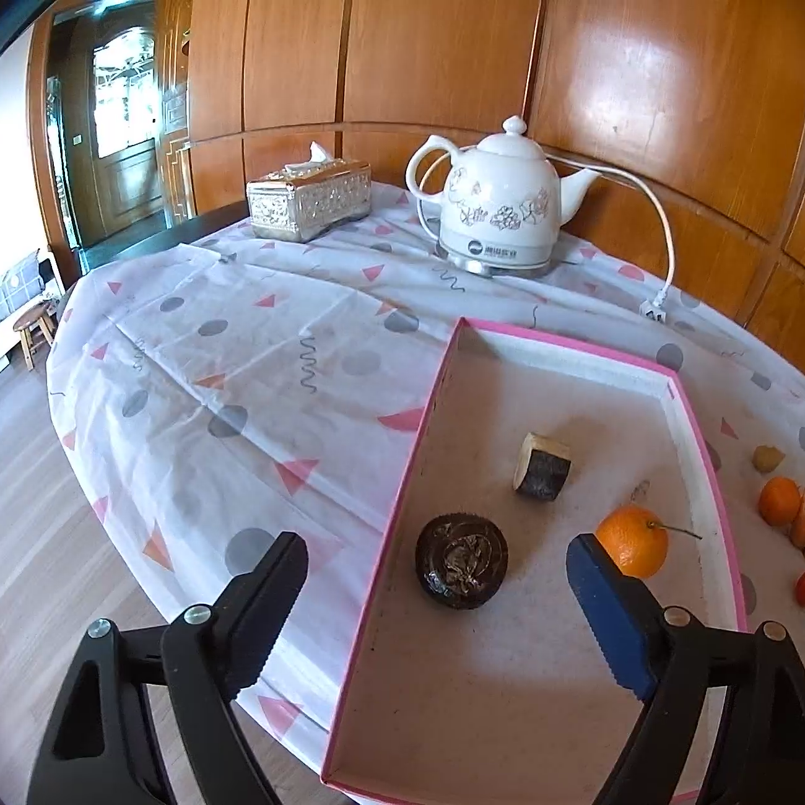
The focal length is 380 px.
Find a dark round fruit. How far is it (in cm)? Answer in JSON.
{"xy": [461, 552], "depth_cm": 15.9}
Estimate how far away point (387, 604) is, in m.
0.16
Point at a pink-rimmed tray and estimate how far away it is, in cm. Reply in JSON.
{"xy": [499, 703], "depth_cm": 13.3}
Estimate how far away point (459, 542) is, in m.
0.16
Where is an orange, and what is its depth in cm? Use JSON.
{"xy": [633, 537], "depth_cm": 16.1}
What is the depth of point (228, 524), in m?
0.18
